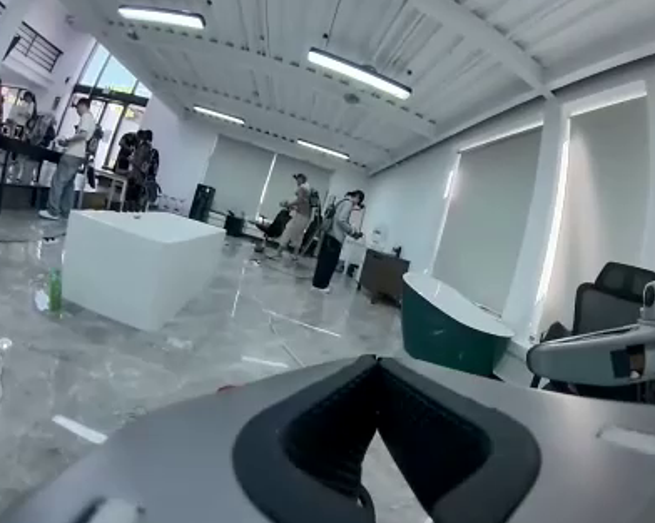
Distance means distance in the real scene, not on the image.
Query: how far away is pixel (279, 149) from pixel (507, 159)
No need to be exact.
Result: 3.9 m.
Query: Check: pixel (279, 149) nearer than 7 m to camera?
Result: Yes.
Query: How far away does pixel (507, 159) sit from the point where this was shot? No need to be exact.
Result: 2.3 m.
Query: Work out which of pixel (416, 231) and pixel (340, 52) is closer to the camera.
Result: Pixel (340, 52).
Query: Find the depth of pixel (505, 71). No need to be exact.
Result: 1.7 m.
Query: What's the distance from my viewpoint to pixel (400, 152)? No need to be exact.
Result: 4.4 m.
